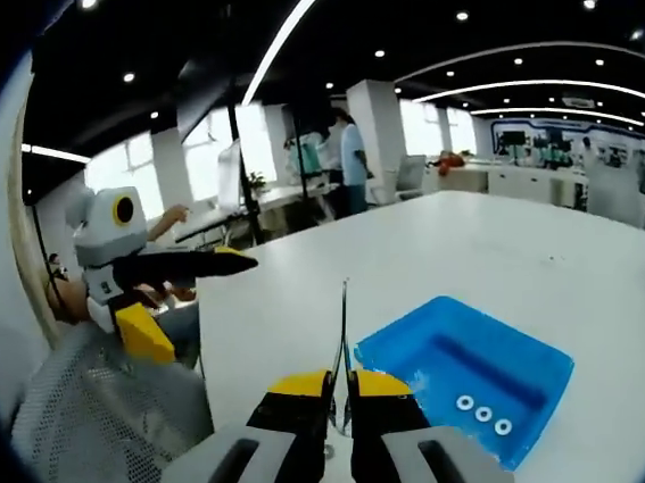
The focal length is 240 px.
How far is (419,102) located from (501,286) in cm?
586.7

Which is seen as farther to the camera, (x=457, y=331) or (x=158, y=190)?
(x=158, y=190)

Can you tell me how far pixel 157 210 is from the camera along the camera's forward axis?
135.63 inches

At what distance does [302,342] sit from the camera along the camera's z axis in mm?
286

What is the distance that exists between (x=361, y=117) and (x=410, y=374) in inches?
166.98

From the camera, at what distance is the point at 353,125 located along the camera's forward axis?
2.075 meters

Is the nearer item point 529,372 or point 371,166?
point 529,372

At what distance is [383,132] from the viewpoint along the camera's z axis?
361.2cm

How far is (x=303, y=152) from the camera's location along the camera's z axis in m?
1.841

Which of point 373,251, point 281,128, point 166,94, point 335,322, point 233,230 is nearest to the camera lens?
point 335,322

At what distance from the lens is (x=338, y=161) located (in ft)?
7.613

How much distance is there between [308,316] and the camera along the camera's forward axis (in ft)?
1.113

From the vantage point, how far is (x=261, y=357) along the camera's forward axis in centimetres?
26.9

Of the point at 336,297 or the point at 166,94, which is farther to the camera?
the point at 166,94

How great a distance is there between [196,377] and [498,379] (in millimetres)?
334

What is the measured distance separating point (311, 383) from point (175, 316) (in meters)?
0.987

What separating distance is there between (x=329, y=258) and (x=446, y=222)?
0.365 meters

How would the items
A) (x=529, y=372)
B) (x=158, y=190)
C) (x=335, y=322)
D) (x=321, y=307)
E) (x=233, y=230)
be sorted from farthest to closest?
(x=158, y=190) > (x=233, y=230) > (x=321, y=307) > (x=335, y=322) > (x=529, y=372)

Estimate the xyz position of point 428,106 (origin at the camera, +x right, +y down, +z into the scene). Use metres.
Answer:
(2.499, -3.351, 4.793)

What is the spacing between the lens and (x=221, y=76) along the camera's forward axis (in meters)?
0.567

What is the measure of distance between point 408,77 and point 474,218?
4308 millimetres

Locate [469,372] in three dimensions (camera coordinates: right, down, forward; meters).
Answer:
(0.142, 0.127, 0.177)

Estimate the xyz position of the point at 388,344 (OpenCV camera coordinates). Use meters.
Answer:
(0.061, 0.097, 0.204)
